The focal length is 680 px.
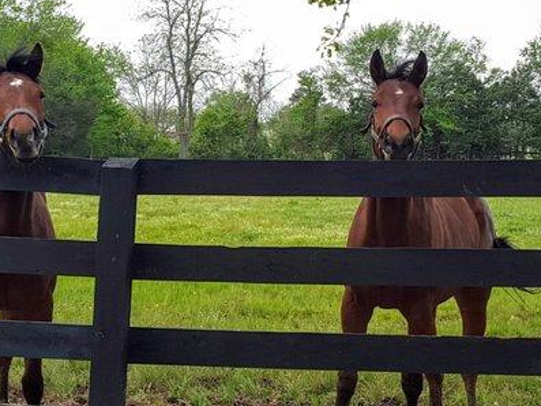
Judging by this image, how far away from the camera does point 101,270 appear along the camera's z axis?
122 inches

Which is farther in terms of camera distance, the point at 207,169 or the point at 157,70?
the point at 157,70

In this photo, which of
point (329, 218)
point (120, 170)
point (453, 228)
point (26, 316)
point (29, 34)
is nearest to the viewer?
point (120, 170)

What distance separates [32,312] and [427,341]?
2.57 metres

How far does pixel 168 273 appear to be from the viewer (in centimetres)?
318

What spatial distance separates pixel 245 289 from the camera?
1005 centimetres

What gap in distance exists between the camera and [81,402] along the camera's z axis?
551 cm

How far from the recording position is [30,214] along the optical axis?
437 centimetres

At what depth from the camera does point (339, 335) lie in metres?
3.16

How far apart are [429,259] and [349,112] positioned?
45164mm

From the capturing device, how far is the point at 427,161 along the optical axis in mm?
3124

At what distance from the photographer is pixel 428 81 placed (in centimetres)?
5362

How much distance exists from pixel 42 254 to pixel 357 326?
7.53 feet

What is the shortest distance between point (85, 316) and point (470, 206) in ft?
14.7

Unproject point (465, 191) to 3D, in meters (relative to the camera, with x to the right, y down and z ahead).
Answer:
(0.89, -0.05, 3.16)

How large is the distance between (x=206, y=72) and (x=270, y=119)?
21.4ft

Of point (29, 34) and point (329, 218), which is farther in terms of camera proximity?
point (29, 34)

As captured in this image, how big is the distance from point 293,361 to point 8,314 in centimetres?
245

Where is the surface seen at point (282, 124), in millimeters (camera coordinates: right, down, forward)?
(832, -5334, 46660)

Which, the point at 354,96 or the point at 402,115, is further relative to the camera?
the point at 354,96

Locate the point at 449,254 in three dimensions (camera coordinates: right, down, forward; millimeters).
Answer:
(816, 234, 3138)

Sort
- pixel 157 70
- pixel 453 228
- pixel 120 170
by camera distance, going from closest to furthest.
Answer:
pixel 120 170 < pixel 453 228 < pixel 157 70

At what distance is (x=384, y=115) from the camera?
453 cm
